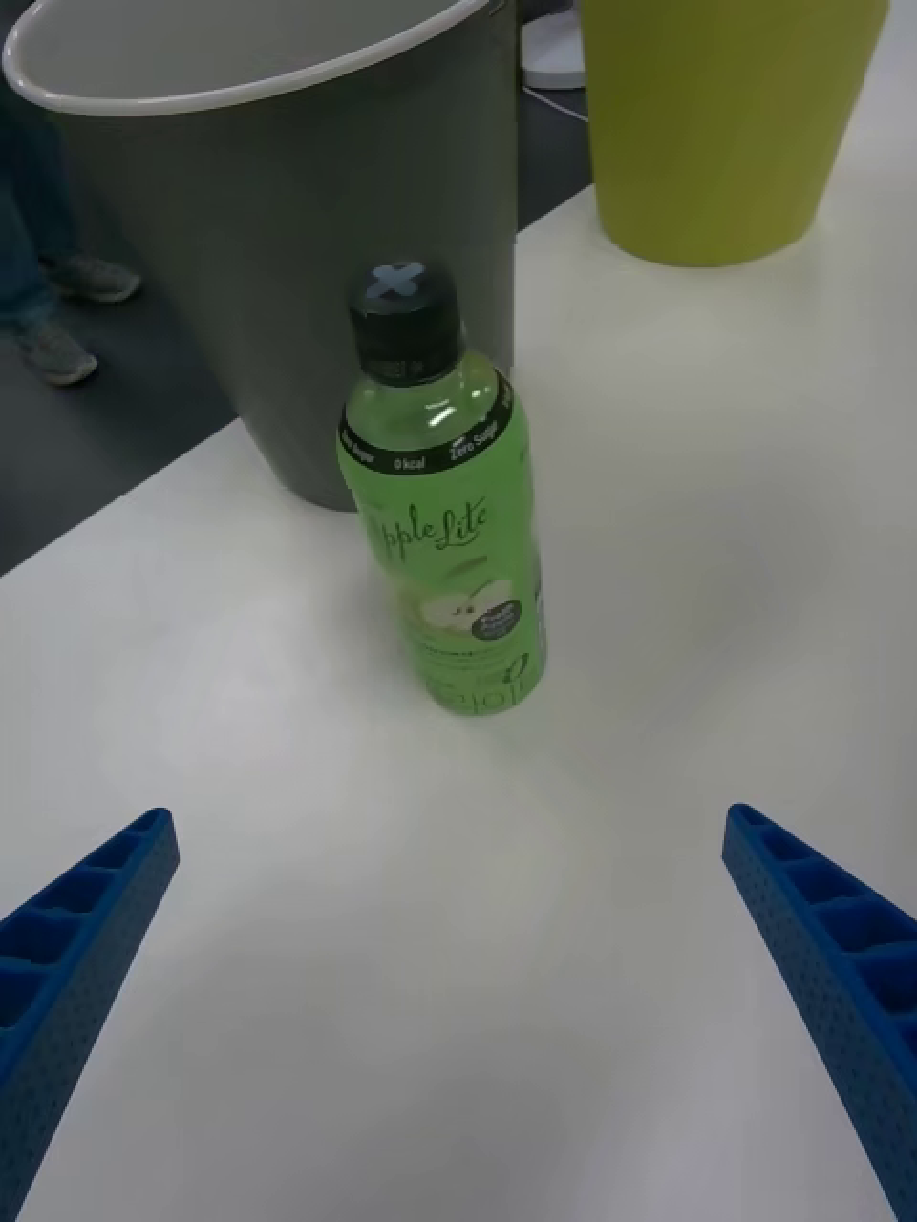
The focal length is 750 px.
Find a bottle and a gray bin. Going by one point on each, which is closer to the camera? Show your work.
Bottle: pixel (446, 556), depth ≈ 25.1 cm
Gray bin: pixel (268, 251), depth ≈ 28.8 cm
Comparison: 25.1 < 28.8
Answer: bottle
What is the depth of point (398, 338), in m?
0.199
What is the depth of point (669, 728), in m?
0.336
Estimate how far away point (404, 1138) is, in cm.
26.6
